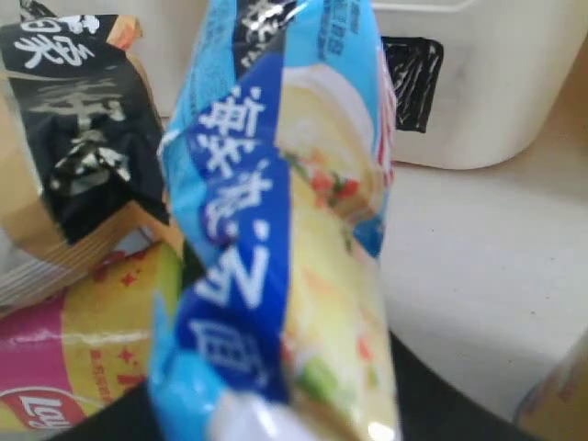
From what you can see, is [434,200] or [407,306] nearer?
[407,306]

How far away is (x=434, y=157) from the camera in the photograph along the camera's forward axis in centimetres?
23.3

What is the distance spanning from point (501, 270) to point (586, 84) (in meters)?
0.149

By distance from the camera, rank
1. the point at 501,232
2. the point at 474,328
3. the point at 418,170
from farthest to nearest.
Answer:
the point at 418,170 → the point at 501,232 → the point at 474,328

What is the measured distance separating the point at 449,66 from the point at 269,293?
156 millimetres

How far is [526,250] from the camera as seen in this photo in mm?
207

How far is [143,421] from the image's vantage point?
0.062 meters

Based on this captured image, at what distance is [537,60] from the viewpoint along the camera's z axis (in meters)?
0.183

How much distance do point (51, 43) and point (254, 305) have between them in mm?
165

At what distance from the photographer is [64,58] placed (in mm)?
174

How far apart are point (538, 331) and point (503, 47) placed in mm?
112

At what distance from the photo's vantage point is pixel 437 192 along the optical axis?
0.773 feet

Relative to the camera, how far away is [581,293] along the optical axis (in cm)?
19.0

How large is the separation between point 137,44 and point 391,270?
174 millimetres

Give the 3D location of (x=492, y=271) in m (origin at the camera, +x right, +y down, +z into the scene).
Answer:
(0.088, 0.031, 0.202)

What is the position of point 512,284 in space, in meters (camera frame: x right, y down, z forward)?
(0.094, 0.036, 0.196)

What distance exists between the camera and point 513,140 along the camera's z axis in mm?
221

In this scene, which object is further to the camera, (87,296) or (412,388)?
(87,296)

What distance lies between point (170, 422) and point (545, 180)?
0.227 meters

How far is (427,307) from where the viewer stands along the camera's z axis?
0.638 ft

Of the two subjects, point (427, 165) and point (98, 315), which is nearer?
point (98, 315)

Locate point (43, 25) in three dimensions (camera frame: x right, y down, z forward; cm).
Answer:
(-10.1, -7.1, 18.6)

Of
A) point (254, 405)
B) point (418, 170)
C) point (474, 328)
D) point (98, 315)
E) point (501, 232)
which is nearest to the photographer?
point (254, 405)
